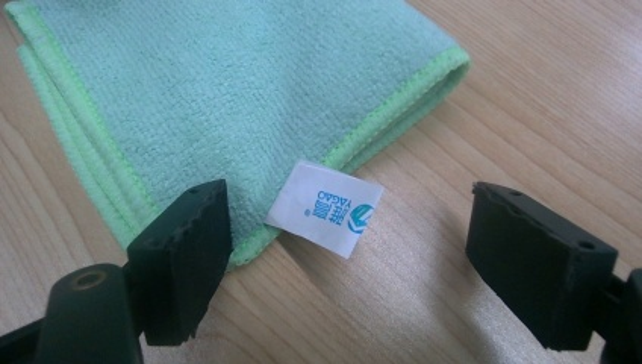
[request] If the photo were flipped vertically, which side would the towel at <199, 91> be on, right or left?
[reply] Left
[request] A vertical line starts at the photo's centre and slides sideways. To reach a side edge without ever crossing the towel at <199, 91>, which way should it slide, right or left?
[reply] Right
